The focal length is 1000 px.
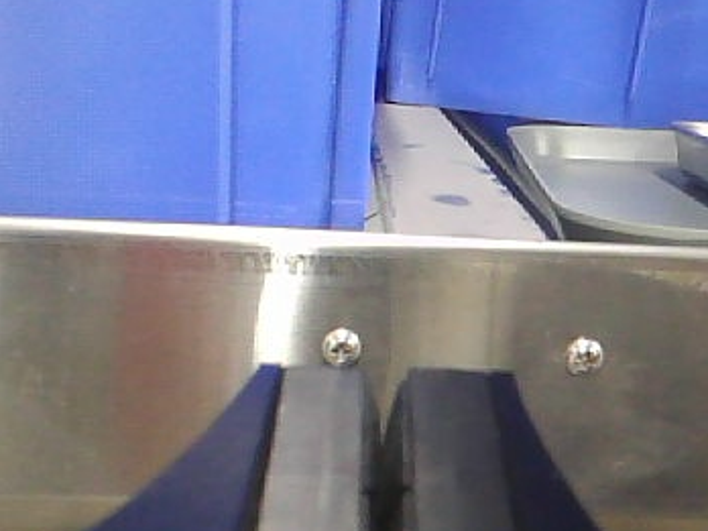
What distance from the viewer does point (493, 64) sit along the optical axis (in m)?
0.508

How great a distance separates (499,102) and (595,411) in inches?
12.18

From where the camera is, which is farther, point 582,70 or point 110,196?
point 582,70

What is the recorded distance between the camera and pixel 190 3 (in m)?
0.244

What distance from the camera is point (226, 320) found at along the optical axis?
233mm

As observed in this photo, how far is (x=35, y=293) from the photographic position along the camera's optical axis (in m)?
0.226

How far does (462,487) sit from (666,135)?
463 mm

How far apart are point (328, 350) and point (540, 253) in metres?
0.054

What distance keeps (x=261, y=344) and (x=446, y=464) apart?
14.0 cm

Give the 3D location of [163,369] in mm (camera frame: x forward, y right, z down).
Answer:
(232, -44, 24)

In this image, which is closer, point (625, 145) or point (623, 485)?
point (623, 485)

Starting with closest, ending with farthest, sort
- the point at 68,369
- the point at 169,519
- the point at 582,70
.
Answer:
the point at 169,519 < the point at 68,369 < the point at 582,70

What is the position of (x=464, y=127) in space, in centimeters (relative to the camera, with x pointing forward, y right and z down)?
(50.4, 5.6, -7.0)

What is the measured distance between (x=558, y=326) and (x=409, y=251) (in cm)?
3.9

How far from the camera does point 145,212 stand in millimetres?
260

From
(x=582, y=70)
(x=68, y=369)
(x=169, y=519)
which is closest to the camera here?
(x=169, y=519)

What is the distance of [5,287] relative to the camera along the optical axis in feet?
0.738

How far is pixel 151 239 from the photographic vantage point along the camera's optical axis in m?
0.226

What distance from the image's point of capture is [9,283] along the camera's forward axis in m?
0.225

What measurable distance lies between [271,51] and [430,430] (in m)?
0.165

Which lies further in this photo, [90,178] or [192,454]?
[90,178]

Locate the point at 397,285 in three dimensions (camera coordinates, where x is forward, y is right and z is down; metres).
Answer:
(0.235, 0.010, 0.005)

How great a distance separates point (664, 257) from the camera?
23.2 centimetres
